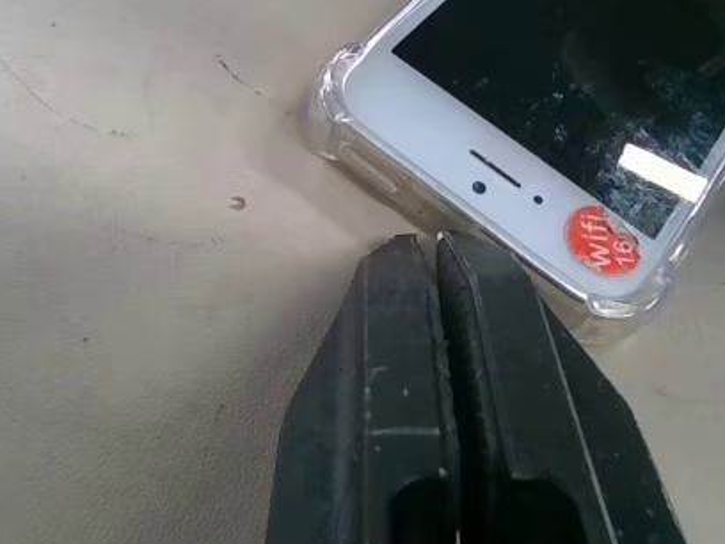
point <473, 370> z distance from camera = 66 millimetres
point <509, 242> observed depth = 101 millimetres
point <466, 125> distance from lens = 107 millimetres
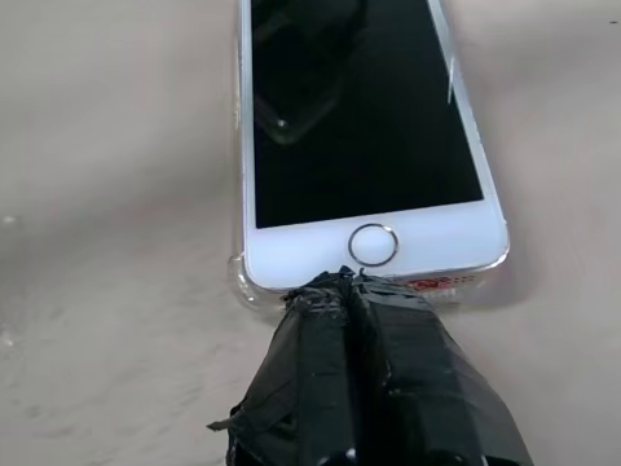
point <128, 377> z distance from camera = 116 millimetres
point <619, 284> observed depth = 117 millimetres
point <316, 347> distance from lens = 68 millimetres
